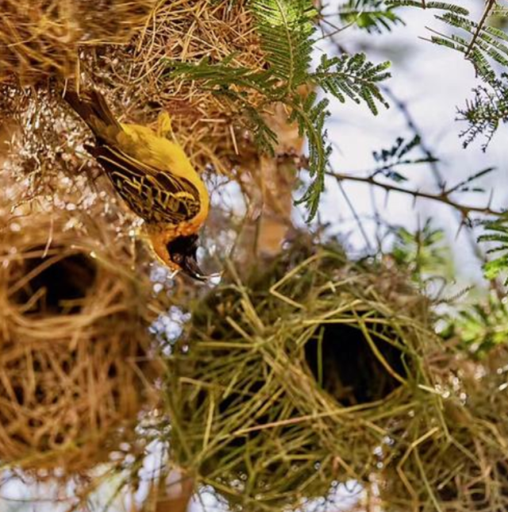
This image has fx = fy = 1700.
- Does the width of the nest entrance hole at 353,363 exceed 0.04 m?
A. No
B. Yes
- B
- Please compare the fern-like foliage at 399,159 and the yellow weaver bird at 149,179 and say which is nearer to the camera.
A. the fern-like foliage
B. the yellow weaver bird
- B
- How long would a straight line from the fern-like foliage at 399,159 to the twig at 420,194 be?
A. 0.11 m
B. 0.06 m
C. 0.03 m
- C
- How wide does the yellow weaver bird at 149,179 measure?
A. 0.05 m
B. 0.02 m
- A
- Tell me the actual length of the yellow weaver bird at 149,179.
A. 0.09 m
B. 0.13 m
C. 0.06 m
D. 0.20 m
- B
